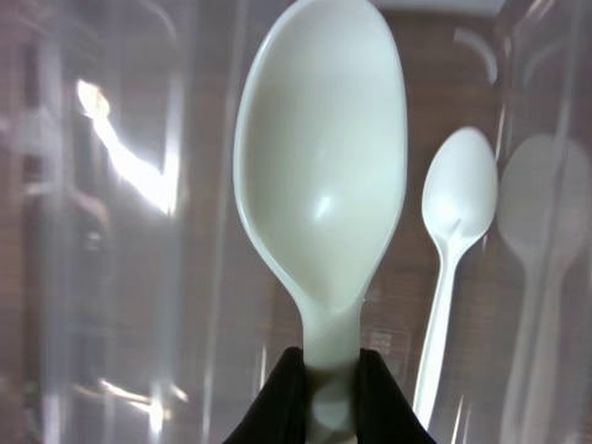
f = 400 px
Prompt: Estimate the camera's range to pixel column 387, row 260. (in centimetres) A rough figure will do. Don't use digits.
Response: twenty-two centimetres

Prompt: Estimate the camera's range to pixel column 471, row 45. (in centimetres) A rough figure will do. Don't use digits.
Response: twenty centimetres

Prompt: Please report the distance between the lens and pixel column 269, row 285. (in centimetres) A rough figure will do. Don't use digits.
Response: twenty-three centimetres

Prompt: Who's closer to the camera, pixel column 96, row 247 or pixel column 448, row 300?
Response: pixel column 448, row 300

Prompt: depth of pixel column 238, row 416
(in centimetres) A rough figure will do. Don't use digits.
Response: twenty-four centimetres

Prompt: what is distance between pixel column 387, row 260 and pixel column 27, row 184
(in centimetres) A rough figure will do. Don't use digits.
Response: twenty-three centimetres

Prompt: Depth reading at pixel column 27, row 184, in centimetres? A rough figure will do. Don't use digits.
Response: twenty-seven centimetres

